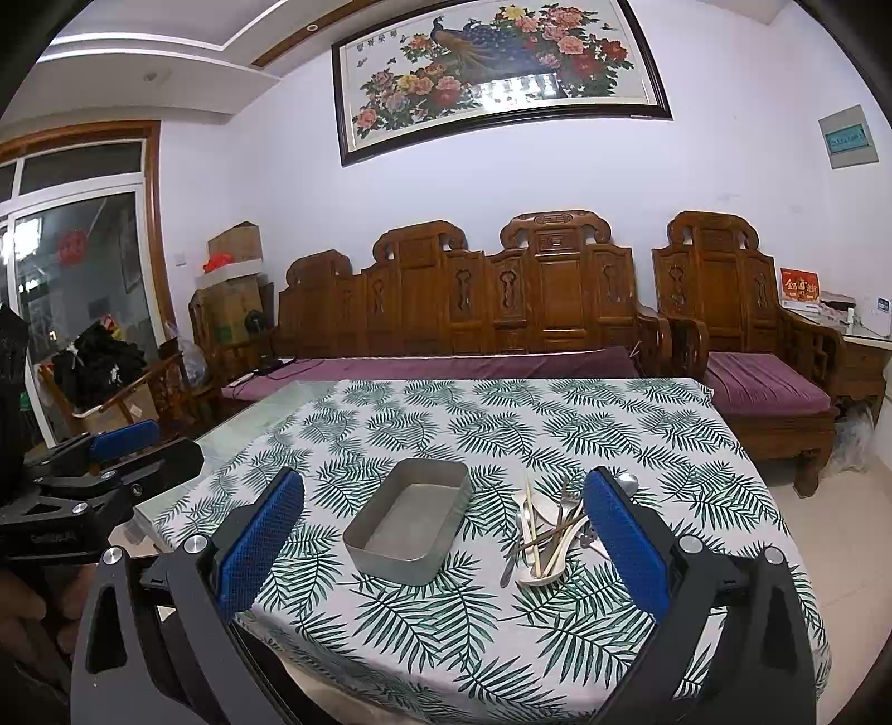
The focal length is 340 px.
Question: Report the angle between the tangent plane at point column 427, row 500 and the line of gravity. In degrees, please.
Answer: around 89 degrees

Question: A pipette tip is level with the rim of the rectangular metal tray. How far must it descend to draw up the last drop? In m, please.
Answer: around 0.05 m

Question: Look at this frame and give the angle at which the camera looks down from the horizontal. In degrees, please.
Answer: around 17 degrees

